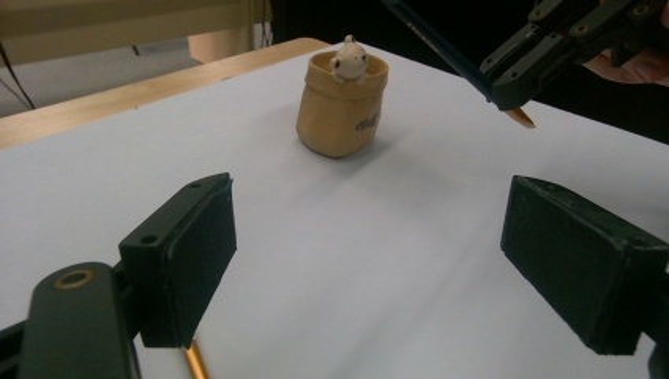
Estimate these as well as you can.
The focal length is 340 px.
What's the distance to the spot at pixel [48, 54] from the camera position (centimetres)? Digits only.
120.1
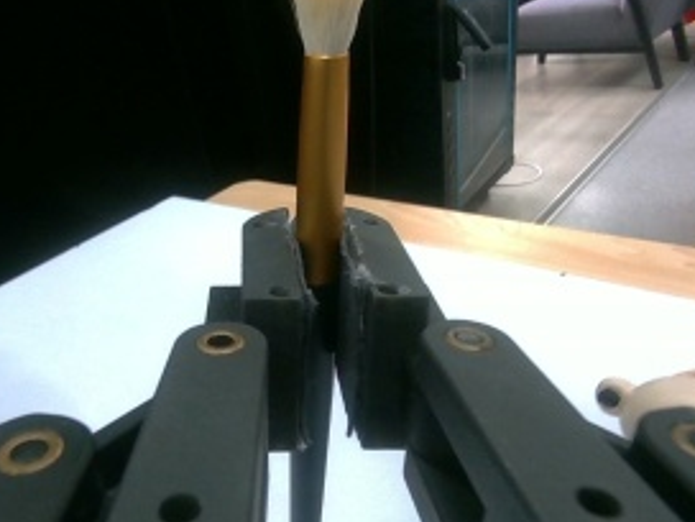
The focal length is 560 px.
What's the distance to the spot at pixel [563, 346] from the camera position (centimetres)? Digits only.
31.8
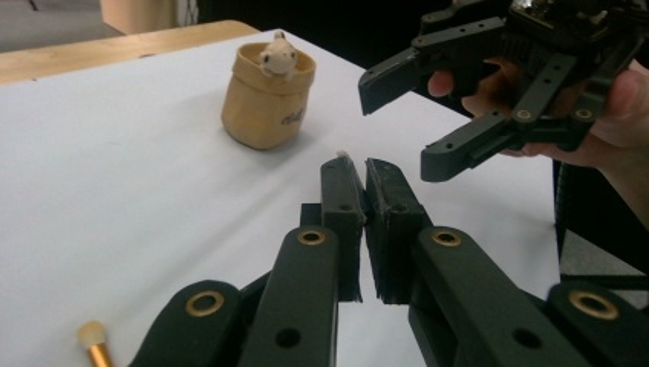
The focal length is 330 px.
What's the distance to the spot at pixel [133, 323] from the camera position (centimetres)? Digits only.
17.4
